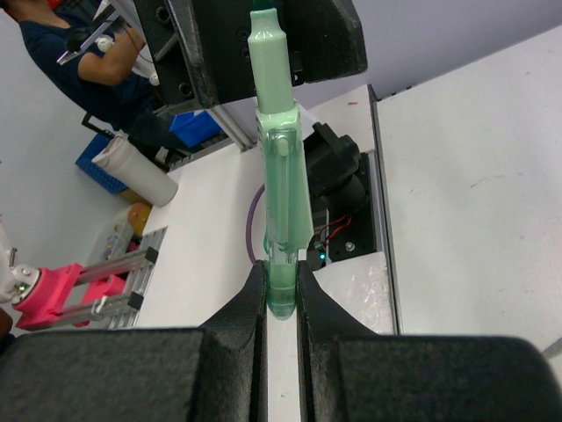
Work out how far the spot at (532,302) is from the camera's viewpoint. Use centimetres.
About 34.8 cm
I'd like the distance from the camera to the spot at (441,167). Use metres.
About 0.501 m
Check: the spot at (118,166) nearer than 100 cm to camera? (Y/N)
Y
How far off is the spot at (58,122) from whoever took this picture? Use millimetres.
About 2220 mm
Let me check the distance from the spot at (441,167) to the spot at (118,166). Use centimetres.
About 65.7 cm
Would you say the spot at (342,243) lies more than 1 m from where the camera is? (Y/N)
N
